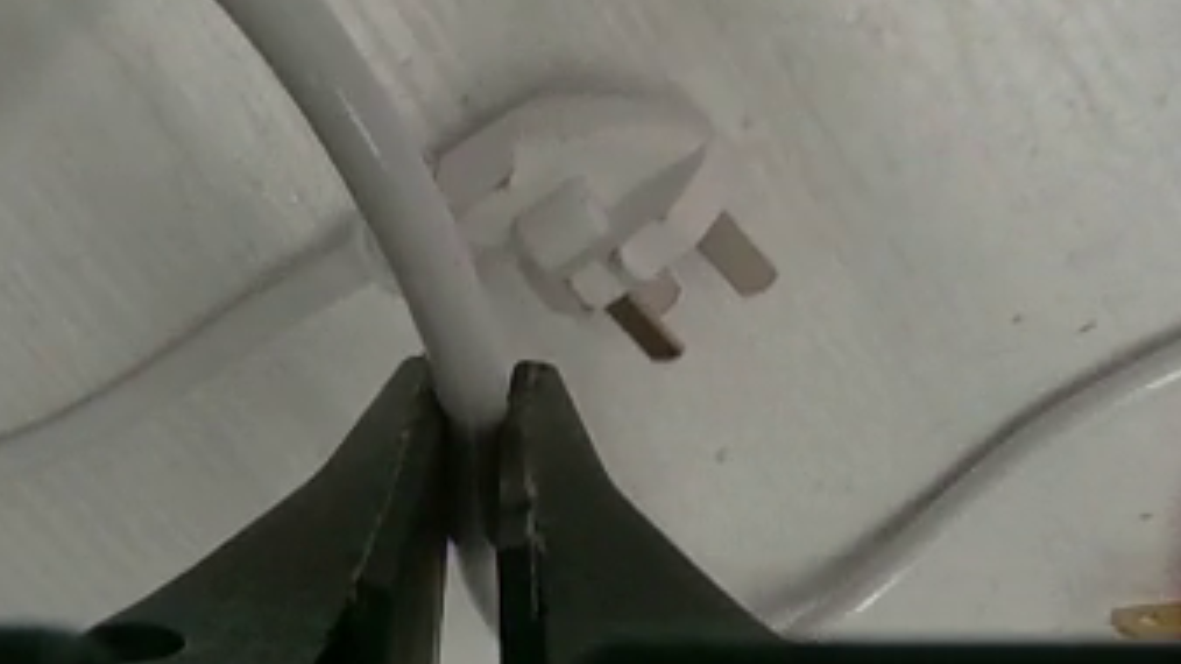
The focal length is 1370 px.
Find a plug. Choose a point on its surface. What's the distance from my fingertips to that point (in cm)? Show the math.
Where the fingertips would meet: at (481, 393), depth ≈ 14.9 cm
Plug: at (595, 186), depth ≈ 19.6 cm
Ahead = object depth - fingertip depth = 19.6 - 14.9 = 4.7 cm
Right of the fingertips ≈ 1.4 cm
Down from the fingertips ≈ -2.4 cm
Straight-line distance = sqrt(ahead^2 + right^2 + down^2) = sqrt(4.7^2 + 1.4^2 + (-2.4)^2) = 5.5 cm
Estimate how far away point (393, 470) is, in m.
0.109
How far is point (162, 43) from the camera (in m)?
0.201
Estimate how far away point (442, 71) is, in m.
0.200
